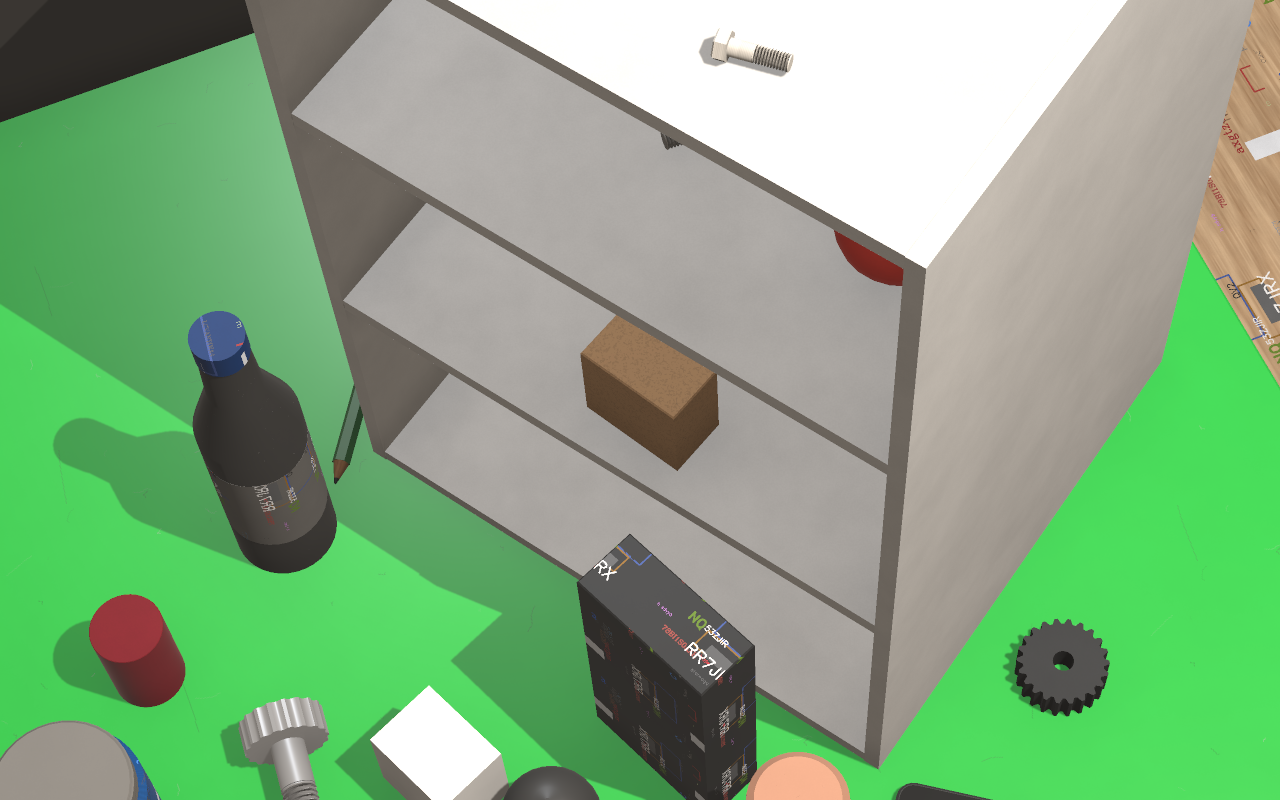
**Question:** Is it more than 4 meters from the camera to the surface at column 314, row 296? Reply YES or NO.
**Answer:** NO

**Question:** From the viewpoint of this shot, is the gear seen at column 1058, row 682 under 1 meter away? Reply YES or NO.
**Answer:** NO

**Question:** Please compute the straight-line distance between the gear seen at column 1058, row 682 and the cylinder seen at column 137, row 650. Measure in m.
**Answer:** Approx. 0.5 meters

